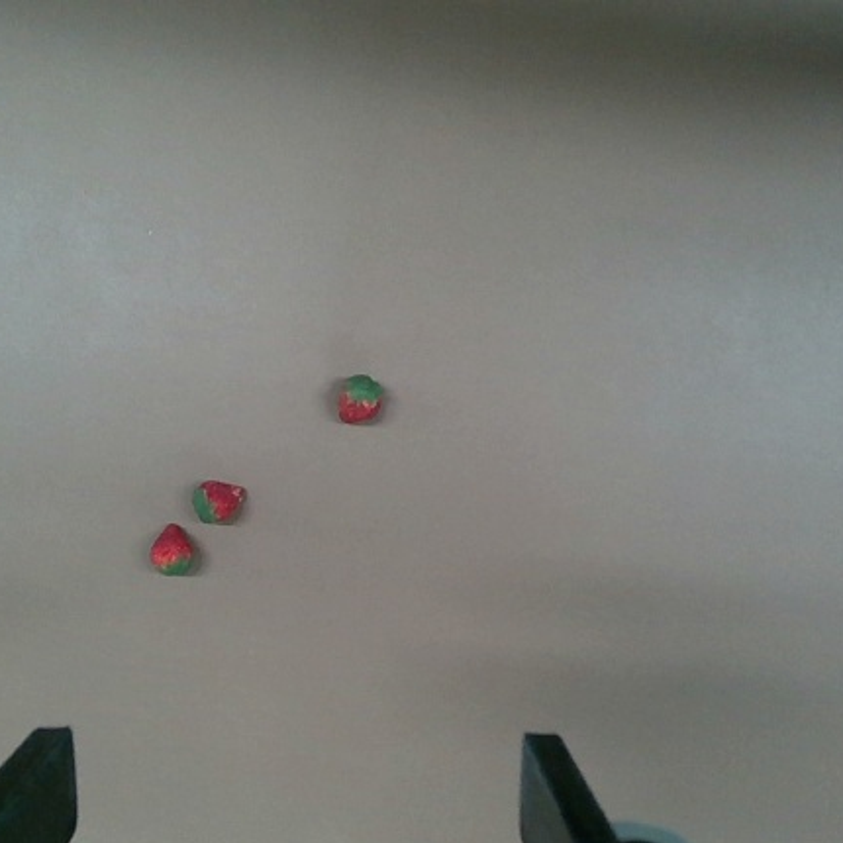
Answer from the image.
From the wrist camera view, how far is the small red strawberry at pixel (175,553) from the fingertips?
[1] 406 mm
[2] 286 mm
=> 1
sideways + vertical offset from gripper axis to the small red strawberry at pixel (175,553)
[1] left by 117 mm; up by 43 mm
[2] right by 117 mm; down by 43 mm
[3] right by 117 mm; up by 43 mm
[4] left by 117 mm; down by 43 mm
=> 4
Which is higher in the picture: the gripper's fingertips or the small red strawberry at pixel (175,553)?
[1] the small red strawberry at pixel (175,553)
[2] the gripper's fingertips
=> 1
